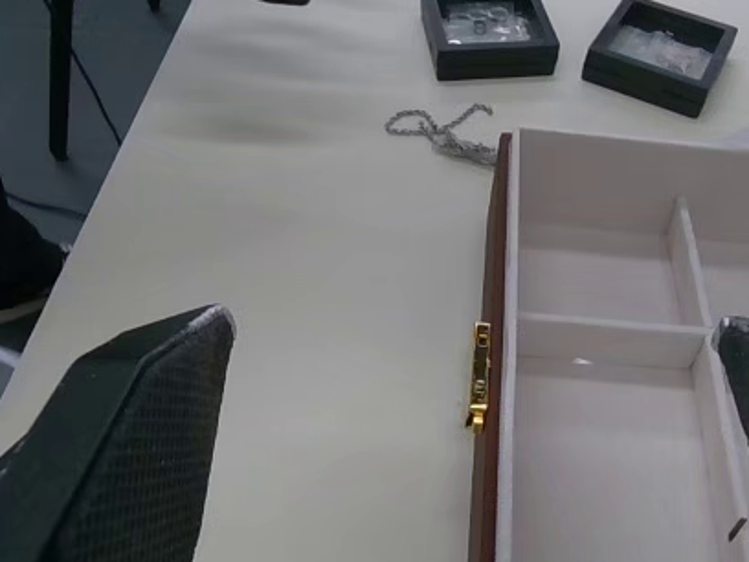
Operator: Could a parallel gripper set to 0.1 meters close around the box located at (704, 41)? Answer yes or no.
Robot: yes
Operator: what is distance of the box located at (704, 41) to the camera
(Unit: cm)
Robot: 41.8
